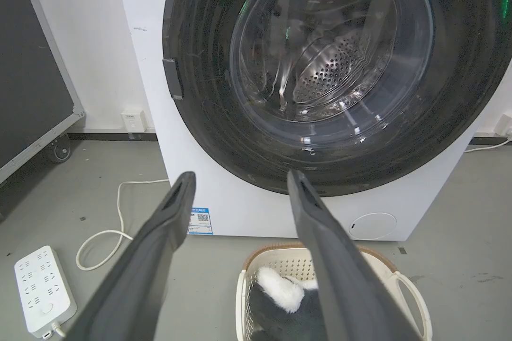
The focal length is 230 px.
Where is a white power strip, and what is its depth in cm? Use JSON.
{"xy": [46, 297], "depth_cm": 51.7}
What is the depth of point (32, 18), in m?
0.765
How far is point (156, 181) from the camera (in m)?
0.877
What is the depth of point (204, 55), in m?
0.347
